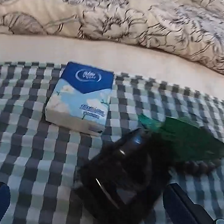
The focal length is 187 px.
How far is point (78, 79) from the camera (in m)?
0.17
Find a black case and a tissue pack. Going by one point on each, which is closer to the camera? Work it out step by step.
Black case: pixel (120, 190), depth ≈ 10.1 cm
Tissue pack: pixel (83, 97), depth ≈ 16.3 cm
Depths: 10.1 < 16.3
Closer: black case
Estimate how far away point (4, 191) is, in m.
0.10
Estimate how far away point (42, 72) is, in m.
0.21
